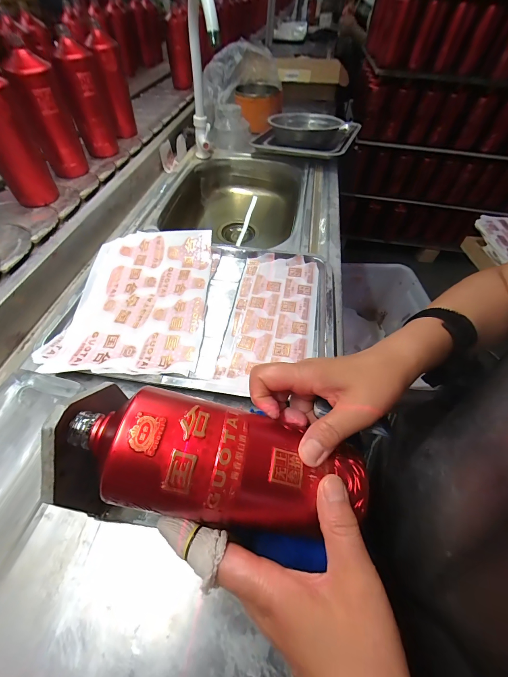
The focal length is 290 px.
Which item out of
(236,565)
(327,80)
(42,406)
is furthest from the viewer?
(327,80)

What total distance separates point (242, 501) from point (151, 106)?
121.8 centimetres

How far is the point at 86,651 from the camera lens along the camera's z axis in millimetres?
222

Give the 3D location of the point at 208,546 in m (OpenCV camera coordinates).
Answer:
(-0.029, 0.132, 0.181)

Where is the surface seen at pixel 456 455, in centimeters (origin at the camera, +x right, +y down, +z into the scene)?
(15.2, 8.8, 21.5)

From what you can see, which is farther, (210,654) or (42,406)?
(42,406)

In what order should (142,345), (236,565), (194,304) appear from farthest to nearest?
(194,304) > (142,345) > (236,565)

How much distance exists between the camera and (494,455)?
0.646ft

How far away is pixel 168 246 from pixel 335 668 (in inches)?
20.99

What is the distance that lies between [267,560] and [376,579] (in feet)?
0.210

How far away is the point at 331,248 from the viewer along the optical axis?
53.9cm

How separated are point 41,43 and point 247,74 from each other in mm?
575

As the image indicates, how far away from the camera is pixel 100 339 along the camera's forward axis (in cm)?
39.4

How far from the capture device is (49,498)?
0.206 meters

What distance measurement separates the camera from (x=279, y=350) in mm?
388

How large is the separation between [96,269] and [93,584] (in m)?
0.411

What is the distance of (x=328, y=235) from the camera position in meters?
0.560

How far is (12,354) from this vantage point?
41.9 cm

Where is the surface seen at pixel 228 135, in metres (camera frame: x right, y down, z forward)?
(-0.072, -0.574, 0.808)

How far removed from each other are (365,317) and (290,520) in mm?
1315

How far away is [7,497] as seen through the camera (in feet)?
0.813

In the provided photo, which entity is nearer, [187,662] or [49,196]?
[187,662]

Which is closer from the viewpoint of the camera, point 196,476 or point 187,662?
point 196,476
